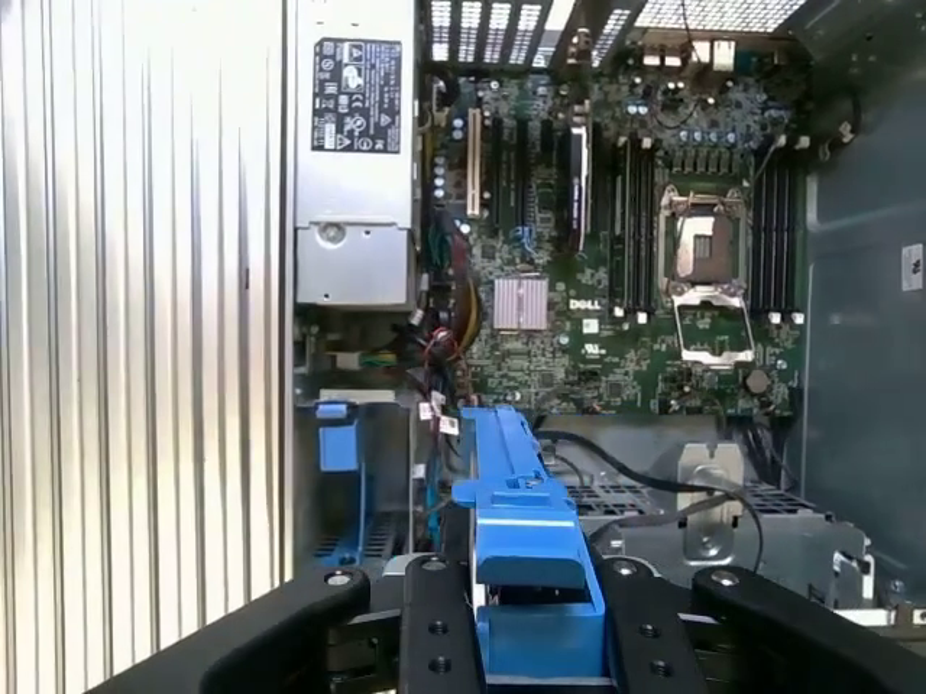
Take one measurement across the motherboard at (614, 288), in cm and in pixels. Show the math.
Physical size ≈ 28.7 cm
Endpoints: (614, 74), (614, 411)
Size in the image = 411 − 74 = 337 px
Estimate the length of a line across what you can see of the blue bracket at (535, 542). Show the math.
Physical size ≈ 2.0 cm
Endpoints: (475, 553), (582, 534)
Size in the image = √((582 − 475)² + (553 − 534)²) = 109 px
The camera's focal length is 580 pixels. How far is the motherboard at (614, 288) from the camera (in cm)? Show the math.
Distance from the camera = focal length × physical size / size in the image = 580 × 28.7 / 337 = 49.4 cm
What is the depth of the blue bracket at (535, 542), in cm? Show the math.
Distance from the camera = focal length × physical size / size in the image = 580 × 2.0 / 109 = 10.6 cm
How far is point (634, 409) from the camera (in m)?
0.496
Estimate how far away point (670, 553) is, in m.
0.409
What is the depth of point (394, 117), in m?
0.330
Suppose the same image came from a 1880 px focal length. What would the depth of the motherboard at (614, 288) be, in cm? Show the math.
Distance from the camera = focal length × physical size / size in the image = 1880 × 28.7 / 337 = 160.1 cm
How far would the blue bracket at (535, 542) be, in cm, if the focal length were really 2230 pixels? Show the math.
Distance from the camera = focal length × physical size / size in the image = 2230 × 2.0 / 109 = 40.9 cm
